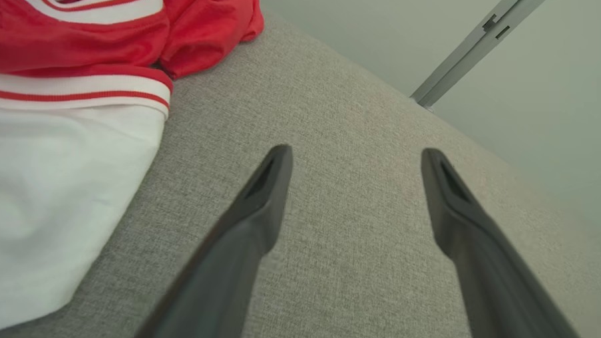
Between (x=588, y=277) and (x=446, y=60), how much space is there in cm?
44.1

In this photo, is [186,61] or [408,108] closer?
[186,61]

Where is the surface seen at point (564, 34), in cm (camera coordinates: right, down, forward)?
(50.7, -25.8, 53.3)

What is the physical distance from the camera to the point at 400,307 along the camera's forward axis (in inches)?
8.04

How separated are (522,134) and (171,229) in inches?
31.47

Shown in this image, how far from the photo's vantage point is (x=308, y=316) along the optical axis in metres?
0.175

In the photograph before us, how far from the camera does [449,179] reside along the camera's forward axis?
8.9 centimetres

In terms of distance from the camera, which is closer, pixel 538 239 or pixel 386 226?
pixel 386 226

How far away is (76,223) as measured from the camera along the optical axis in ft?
0.450

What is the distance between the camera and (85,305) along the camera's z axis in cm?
13.8

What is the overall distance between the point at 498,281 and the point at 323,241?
0.478ft

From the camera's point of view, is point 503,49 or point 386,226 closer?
point 386,226

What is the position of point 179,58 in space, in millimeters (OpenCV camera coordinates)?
(-79, -73, 219)

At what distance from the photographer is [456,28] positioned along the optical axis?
0.565 meters

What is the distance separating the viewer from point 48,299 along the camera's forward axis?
0.129m

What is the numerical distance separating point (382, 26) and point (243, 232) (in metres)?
0.604

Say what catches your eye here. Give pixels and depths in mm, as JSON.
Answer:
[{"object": "garment", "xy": [34, 64], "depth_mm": 142}]

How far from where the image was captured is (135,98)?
17.0 centimetres
